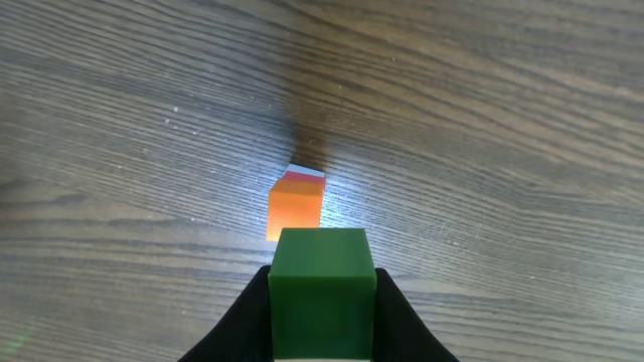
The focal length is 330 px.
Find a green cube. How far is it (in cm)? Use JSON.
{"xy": [323, 273], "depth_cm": 8.3}
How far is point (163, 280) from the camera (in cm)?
26.1
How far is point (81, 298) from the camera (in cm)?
26.8
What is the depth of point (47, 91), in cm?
22.6
